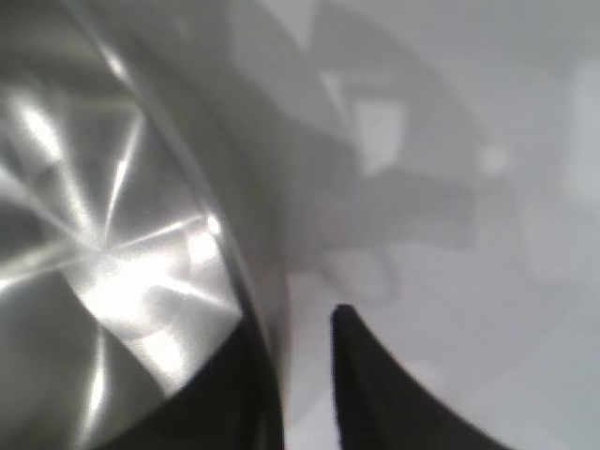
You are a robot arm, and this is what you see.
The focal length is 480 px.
In the real scene, the spot at (321, 92) and the spot at (25, 252) are separated by 0.156 m, point to point.
Of the spot at (299, 129) and the spot at (25, 252), the one farther from the camera is the spot at (25, 252).
The estimated depth of the spot at (321, 92) from the camera is 0.184 m.
Taking depth into account, the spot at (299, 129) and the spot at (445, 103) are 0.055 m apart.
From where the picture was taken, the spot at (315, 199) is about 0.192 m away.
From the lens, the spot at (184, 400) is about 0.078 m away.
Comparing how far the spot at (445, 103) and the spot at (174, 236) are from the camera, the nearer is the spot at (445, 103).
The distance from the spot at (184, 400) to the spot at (174, 236) is 0.139 m.
